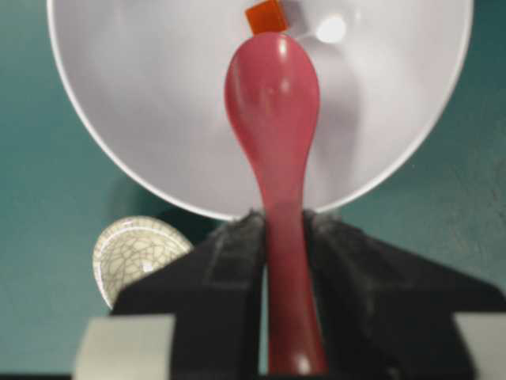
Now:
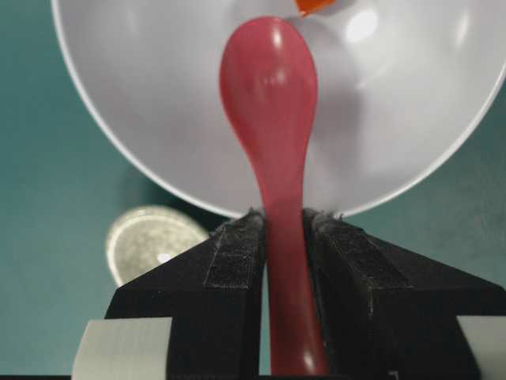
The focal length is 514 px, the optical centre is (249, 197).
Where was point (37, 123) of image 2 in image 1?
[30, 137]
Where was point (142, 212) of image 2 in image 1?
[129, 224]
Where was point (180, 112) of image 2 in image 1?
[165, 121]
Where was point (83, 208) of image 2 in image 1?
[71, 221]
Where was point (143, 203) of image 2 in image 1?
[130, 214]
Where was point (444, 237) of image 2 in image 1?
[420, 248]
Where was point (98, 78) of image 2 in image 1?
[88, 84]
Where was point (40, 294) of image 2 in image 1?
[26, 310]
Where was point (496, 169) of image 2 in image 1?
[467, 180]
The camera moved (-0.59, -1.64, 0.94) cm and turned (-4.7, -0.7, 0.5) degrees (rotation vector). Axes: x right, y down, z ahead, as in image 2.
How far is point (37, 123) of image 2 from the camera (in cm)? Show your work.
Same point in image 1: (30, 137)
Lens distortion: small
With the camera's turn undone = (30, 137) rotated by (4.7, 0.7, -0.5) degrees = (34, 96)
Disparity in y = 96 - 123 = -27 px
Pixels from centre = 96 - 197 = -101 px
Depth = (focal length * move down - pixels from centre * move ahead) / disparity = (514 * (-1.64) - (-101) * 0.94) / (-27) = (-842.96 - (-94.94)) / (-27) = -748.02 / (-27) = 27.7 cm
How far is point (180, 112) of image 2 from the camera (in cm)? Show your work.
Same point in image 1: (165, 121)
Lens distortion: small
With the camera's turn undone = (165, 121) rotated by (4.7, 0.7, -0.5) degrees = (169, 78)
Disparity in y = 78 - 112 = -34 px
Pixels from centre = 78 - 197 = -119 px
Depth = (focal length * move down - pixels from centre * move ahead) / disparity = (514 * (-1.64) - (-119) * 0.94) / (-34) = (-842.96 - (-111.86)) / (-34) = -731.1 / (-34) = 21.5 cm
